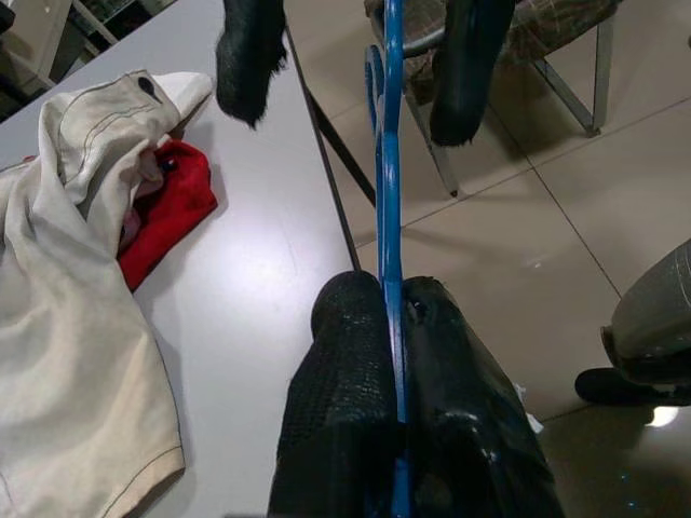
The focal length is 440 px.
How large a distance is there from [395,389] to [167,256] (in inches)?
13.20

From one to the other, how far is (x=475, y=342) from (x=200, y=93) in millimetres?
470

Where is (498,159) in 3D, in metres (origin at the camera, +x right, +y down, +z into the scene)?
(0.377, -0.258, 1.112)

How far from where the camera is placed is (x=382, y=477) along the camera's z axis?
60mm

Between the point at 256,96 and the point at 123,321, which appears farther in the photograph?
the point at 123,321

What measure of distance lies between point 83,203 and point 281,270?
0.182m

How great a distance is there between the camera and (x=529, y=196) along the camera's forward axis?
3.362 feet

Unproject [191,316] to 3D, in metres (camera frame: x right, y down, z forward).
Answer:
(-0.114, 0.041, 0.315)

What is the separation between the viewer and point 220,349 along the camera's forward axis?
0.944 ft

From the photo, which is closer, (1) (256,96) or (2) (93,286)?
(1) (256,96)

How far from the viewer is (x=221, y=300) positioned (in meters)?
0.308

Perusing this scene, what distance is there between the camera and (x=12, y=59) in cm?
106.1

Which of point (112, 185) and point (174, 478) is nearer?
point (174, 478)

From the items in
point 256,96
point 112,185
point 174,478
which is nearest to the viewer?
point 256,96

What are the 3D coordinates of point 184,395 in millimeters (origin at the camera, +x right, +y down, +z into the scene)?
(-108, 88, 284)

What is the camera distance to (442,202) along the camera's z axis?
1111 millimetres

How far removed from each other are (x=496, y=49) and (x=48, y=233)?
1.135 feet

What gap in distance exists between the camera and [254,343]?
277 mm

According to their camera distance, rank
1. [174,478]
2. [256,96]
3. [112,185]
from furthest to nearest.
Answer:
[112,185] > [174,478] > [256,96]

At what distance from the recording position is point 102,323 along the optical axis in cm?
30.8

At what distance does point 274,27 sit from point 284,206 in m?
0.193

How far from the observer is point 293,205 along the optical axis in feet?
1.035

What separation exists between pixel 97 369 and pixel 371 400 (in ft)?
0.975
